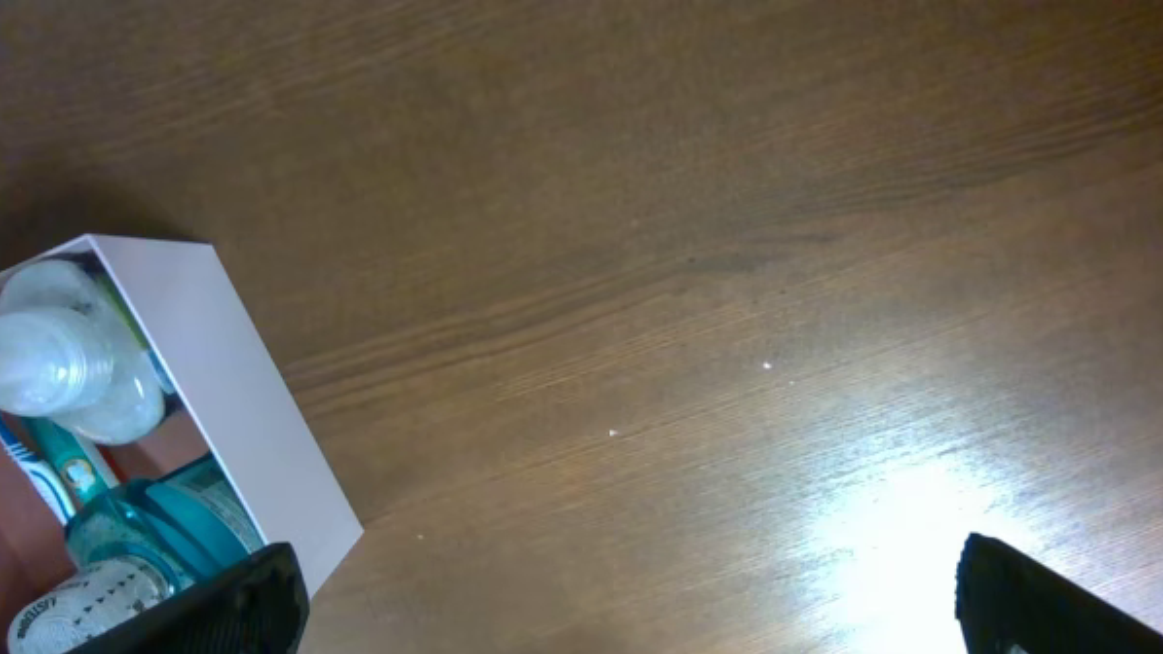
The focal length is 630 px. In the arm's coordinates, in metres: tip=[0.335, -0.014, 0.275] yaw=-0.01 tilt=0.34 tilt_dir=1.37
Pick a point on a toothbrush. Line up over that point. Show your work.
Toothbrush: pixel (39, 473)
Spot straight below the gripper: (578, 359)
Gap right in the image: about -0.296 m
Gap up in the image: about -0.062 m
Image right, in the arm's axes = (cos(yaw), sin(yaw)) = (cos(-0.01), sin(-0.01)) = (1.000, -0.010)
Image up, in the arm's axes = (-sin(yaw), cos(yaw)) = (0.010, 1.000)
Move = gap right * image right + gap up * image up = -0.296 * (1.000, -0.010) + (-0.062) * (0.010, 1.000) = (-0.297, -0.059) m
Target = tip + move = (0.335, -0.014) + (-0.297, -0.059) = (0.038, -0.073) m
Distance to move = sqrt((-0.297)^2 + (-0.059)^2) = 0.303 m
Lined up already (within 0.02 m)? 0.303 >= 0.02, so no
